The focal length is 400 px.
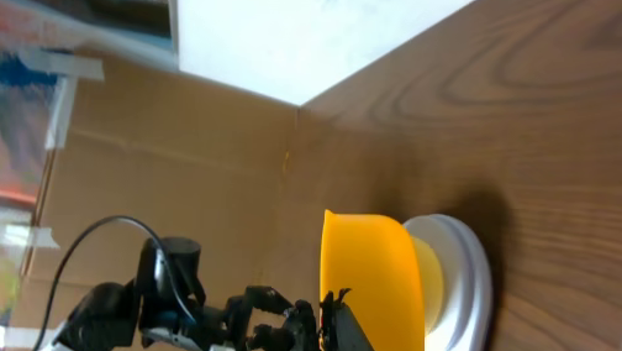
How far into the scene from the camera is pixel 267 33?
0.729 m

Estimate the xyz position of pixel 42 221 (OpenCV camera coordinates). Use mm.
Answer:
(-683, 118, 1001)

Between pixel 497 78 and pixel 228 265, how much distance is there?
0.915 m

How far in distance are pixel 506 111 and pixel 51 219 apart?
1067mm

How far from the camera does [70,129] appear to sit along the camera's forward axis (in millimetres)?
1024

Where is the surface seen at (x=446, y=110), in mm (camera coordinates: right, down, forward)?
(161, -77, 483)

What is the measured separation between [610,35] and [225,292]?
1046 mm

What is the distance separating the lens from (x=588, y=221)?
28.6 cm

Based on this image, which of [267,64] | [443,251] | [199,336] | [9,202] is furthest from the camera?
[9,202]

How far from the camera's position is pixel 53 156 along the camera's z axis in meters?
1.012

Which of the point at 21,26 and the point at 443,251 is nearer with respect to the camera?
the point at 443,251

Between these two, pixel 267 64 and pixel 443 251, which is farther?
pixel 267 64

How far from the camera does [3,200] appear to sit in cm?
97.9

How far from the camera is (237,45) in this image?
0.819 meters

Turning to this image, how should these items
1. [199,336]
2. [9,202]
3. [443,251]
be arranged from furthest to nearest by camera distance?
[9,202]
[199,336]
[443,251]

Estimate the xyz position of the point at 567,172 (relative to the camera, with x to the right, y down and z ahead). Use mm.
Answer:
(199, -2, 312)

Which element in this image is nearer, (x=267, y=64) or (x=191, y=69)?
(x=267, y=64)

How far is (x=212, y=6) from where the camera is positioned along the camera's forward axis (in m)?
0.674

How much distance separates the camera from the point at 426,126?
516 millimetres

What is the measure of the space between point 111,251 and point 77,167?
0.235 m

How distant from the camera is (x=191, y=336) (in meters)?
0.451

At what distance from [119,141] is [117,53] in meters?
0.230

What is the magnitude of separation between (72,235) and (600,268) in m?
1.112
